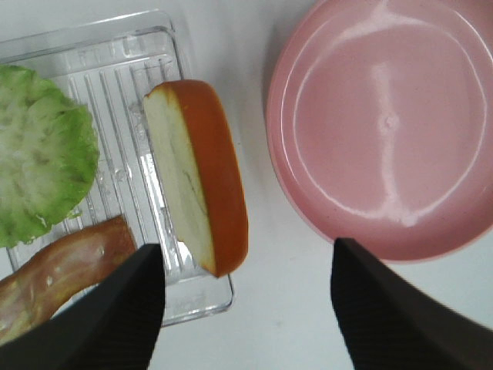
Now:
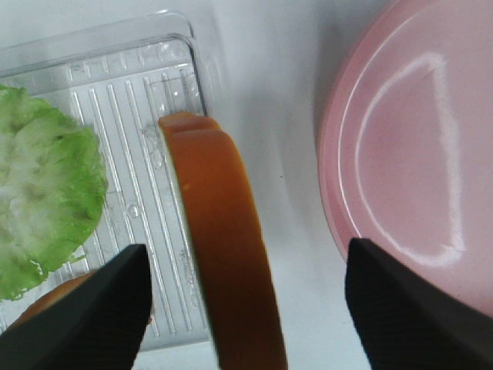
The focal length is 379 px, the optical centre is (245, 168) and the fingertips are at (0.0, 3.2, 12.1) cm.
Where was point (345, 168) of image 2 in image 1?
[286, 136]
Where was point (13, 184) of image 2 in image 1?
[25, 150]
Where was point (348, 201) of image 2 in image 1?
[291, 163]
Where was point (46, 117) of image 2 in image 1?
[52, 95]
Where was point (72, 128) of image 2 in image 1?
[71, 106]
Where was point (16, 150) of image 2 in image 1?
[28, 122]
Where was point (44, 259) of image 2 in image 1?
[48, 214]
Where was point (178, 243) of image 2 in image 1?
[158, 199]
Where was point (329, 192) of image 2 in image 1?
[276, 156]
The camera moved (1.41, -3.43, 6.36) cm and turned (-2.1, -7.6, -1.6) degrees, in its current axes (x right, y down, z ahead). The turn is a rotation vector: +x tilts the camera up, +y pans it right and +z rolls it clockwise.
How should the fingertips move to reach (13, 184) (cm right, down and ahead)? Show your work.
Match in image 1: (25, 150)
Lens distortion: small
Without the rotation = (25, 150) rotated by (2.1, 7.6, 1.6) degrees = (88, 133)
Shift in x = 88 - 13 = 75 px
Pixels from centre = 88 - 245 = -157 px
Depth = (focal length * move right - pixels from centre * move ahead) / shift = (379 * 1.41 - (-157) * 6.36) / 75 = (534.39 - (-998.52)) / 75 = 1532.91 / 75 = 20.4 cm
Right of the camera: about -12.3 cm
Down from the camera: about 0.9 cm
Offset = (right, down, depth) - fingertips = (-12.3, 0.9, 20.4) - (0.0, 3.2, 12.1) = (-12.3, -2.3, 8.3) cm
Would closing now pinch that exact spot? no
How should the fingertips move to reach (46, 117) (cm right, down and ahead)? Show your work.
Match in image 1: (52, 95)
Lens distortion: small
Without the rotation = (52, 95) rotated by (2.1, 7.6, 1.6) degrees = (113, 80)
Shift in x = 113 - 46 = 67 px
Pixels from centre = 113 - 245 = -132 px
Depth = (focal length * move right - pixels from centre * move ahead) / shift = (379 * 1.41 - (-132) * 6.36) / 67 = (534.39 - (-839.52)) / 67 = 1373.91 / 67 = 20.5 cm
Right of the camera = (x - centre x) * depth / focal length = (46 - 245) * 20.5 / 379 = -10.8 cm
Down from the camera = (y - centre y) * depth / focal length = (117 - 168) * 20.5 / 379 = -2.8 cm
Offset = (right, down, depth) - fingertips = (-10.8, -2.8, 20.5) - (0.0, 3.2, 12.1) = (-10.8, -6.0, 8.4) cm
Would closing now pinch that exact spot? no
